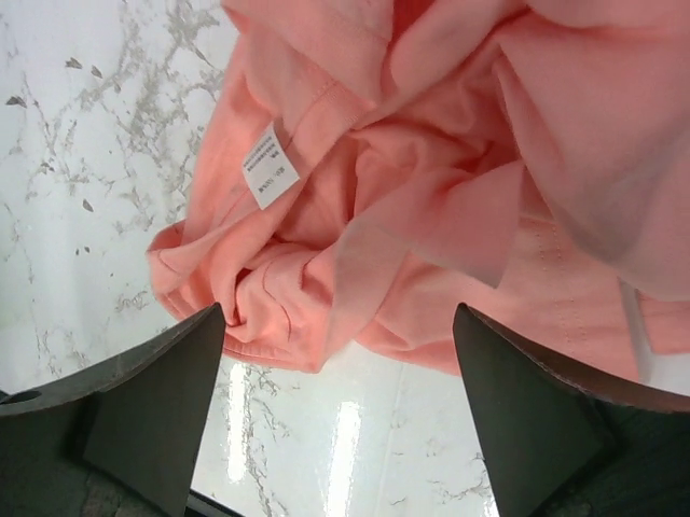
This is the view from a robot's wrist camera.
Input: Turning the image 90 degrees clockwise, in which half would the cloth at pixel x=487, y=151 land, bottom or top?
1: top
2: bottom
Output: 2
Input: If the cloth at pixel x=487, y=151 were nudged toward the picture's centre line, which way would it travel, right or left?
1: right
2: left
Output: 2
